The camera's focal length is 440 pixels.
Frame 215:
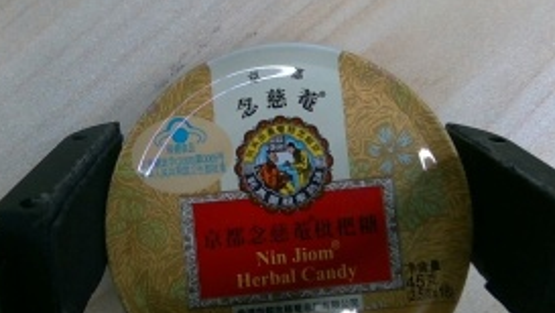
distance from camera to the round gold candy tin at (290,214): 8.5 cm.
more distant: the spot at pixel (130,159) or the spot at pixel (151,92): The spot at pixel (151,92).
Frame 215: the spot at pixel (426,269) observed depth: 8.7 cm.
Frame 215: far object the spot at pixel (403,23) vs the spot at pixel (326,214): The spot at pixel (403,23).
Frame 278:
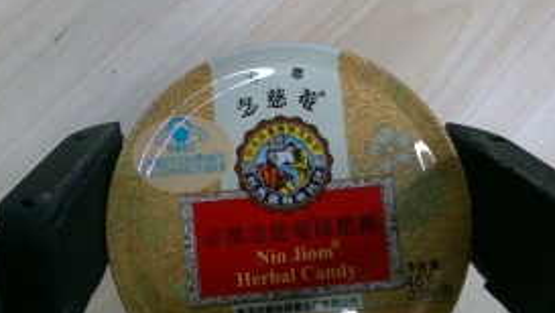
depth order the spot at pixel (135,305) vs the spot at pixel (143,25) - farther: The spot at pixel (143,25).
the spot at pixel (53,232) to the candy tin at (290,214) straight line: 3.8 cm.
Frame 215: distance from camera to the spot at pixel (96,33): 10.4 cm.
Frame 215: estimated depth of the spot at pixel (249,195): 8.4 cm.
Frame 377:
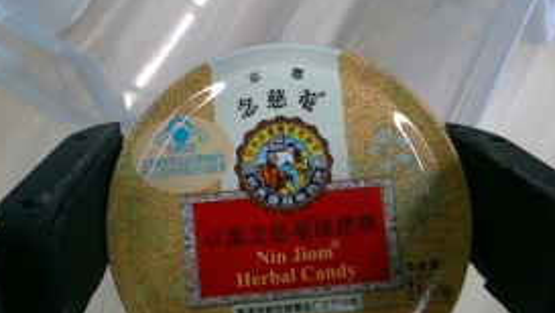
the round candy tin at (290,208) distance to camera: 8.0 cm.
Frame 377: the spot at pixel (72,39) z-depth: 23.3 cm.
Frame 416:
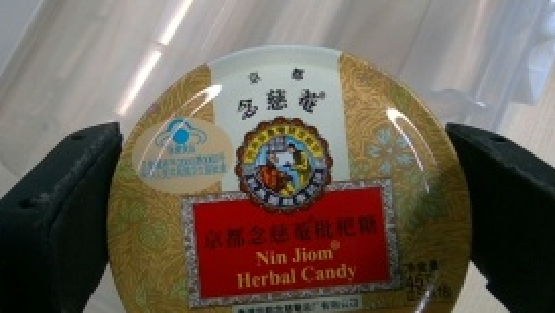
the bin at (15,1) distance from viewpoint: 21.2 cm.
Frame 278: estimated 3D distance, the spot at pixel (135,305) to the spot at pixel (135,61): 11.5 cm.
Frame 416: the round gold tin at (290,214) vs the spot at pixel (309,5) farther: The spot at pixel (309,5).
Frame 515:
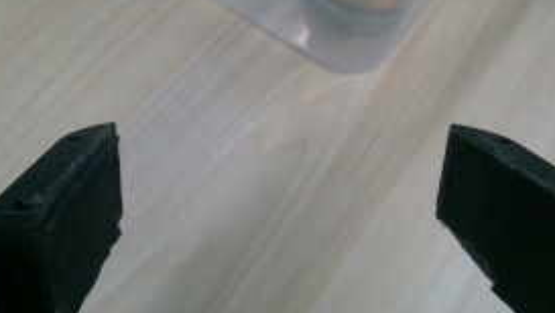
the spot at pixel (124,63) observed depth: 24.0 cm.
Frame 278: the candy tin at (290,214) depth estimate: 7.8 cm.
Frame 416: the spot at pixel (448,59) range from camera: 23.3 cm.
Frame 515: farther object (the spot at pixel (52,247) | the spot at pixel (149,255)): The spot at pixel (149,255).
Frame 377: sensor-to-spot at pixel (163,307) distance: 7.9 cm.
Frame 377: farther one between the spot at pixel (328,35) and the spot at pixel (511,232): The spot at pixel (328,35).
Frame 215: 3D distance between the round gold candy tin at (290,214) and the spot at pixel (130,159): 3.1 cm.
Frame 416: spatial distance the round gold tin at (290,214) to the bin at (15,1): 21.2 cm.
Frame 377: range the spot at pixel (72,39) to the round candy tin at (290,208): 20.7 cm.
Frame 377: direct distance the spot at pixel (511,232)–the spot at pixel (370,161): 2.8 cm.
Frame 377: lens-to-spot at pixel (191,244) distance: 7.9 cm.
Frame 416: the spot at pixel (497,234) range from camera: 8.7 cm.
